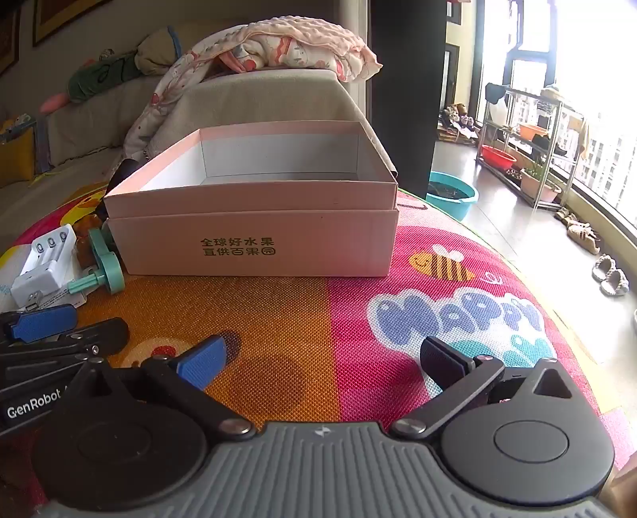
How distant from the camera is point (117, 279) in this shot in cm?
17.0

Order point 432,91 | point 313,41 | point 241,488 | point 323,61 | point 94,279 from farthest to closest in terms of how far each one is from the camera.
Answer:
1. point 432,91
2. point 323,61
3. point 313,41
4. point 94,279
5. point 241,488

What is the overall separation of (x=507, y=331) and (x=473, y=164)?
2.57 m

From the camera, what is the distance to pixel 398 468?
0.04 metres

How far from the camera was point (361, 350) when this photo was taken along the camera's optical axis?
155 mm

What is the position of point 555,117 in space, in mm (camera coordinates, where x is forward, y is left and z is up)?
(1228, -1440, 934)

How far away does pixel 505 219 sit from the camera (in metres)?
1.47

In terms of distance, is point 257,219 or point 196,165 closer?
point 257,219

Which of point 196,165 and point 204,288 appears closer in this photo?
point 204,288

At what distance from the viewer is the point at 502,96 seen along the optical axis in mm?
1768

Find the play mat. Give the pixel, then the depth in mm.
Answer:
(303, 318), 172 mm

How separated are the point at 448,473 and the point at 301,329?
132mm

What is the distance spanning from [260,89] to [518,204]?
189.8 cm

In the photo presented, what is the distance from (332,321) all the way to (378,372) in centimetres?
4.2

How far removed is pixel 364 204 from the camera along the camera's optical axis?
169 mm

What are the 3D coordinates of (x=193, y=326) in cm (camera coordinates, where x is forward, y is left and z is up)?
(16.6, 7.8, -3.5)

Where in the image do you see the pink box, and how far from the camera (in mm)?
(254,222), 174 mm

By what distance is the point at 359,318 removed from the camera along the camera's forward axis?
0.566 feet

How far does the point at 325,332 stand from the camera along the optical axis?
0.17 meters
